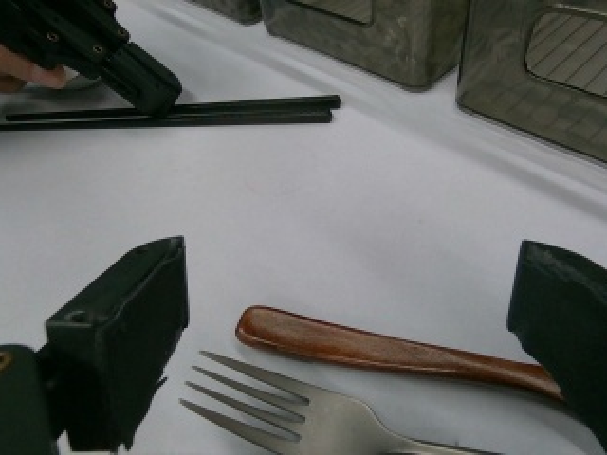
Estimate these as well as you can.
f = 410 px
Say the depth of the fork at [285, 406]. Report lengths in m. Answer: approximately 0.139 m
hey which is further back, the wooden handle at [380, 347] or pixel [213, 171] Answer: pixel [213, 171]
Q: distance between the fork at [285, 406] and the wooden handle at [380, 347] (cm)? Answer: approximately 3.8 cm
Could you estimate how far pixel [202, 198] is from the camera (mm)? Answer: approximately 213 mm
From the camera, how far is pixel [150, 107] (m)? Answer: approximately 0.254 m
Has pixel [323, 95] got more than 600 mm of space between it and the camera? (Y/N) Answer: N
